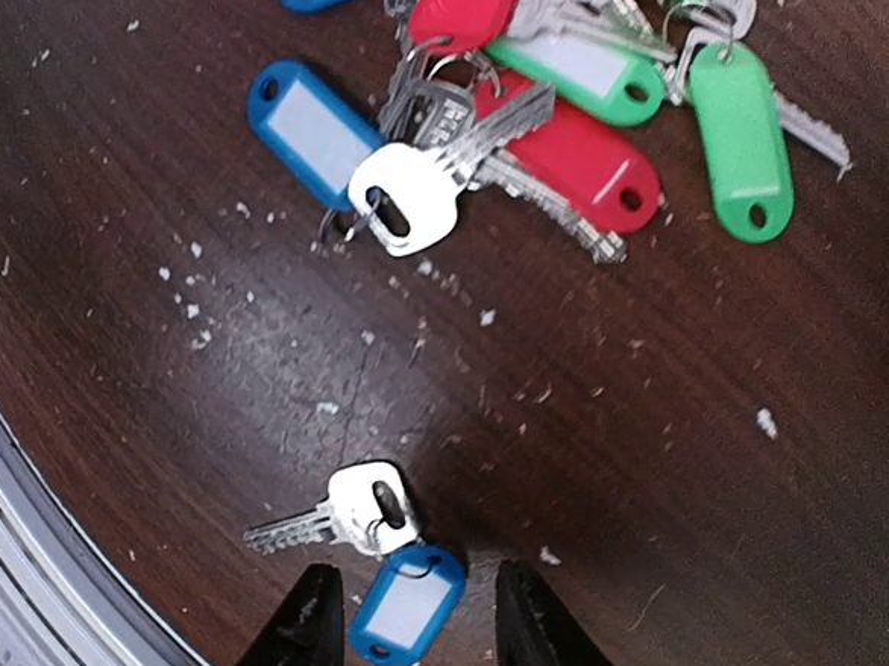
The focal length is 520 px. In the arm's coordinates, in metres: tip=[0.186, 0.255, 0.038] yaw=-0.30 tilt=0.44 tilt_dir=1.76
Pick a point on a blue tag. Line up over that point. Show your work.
Blue tag: at (414, 593)
Spot straight below the gripper: (444, 524)
Offset right in the image ≈ -0.007 m
Offset up in the image ≈ -0.020 m
Image right, in the arm's axes = (cos(yaw), sin(yaw)) = (cos(-0.30), sin(-0.30)) = (0.955, -0.296)
Image up, in the arm's axes = (-sin(yaw), cos(yaw)) = (0.296, 0.955)
Move = offset right × image right + offset up × image up = -0.007 × (0.955, -0.296) + (-0.020) × (0.296, 0.955) = (-0.013, -0.017) m
New position = tip + move = (0.186, 0.255) + (-0.013, -0.017) = (0.173, 0.238) m
Length of the move = √((-0.013)² + (-0.017)²) = 0.021 m
Lined up already (within 0.02 m)? 0.021 ≥ 0.02, so no
